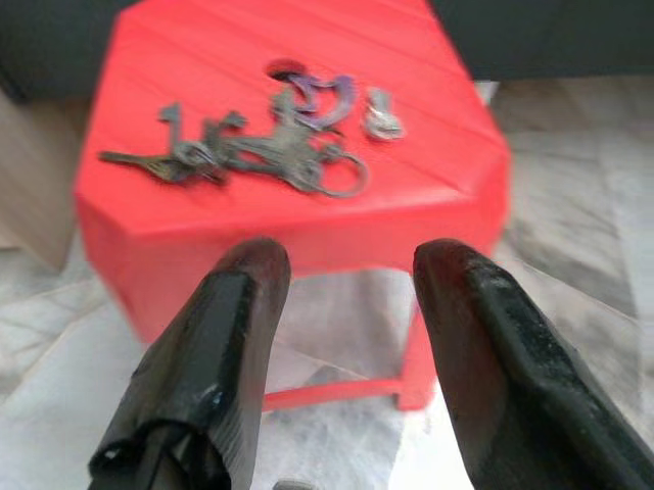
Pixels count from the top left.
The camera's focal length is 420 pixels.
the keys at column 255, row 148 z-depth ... 22.1 cm.
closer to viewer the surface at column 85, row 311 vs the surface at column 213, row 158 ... The surface at column 213, row 158.
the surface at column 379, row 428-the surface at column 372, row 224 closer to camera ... The surface at column 372, row 224.
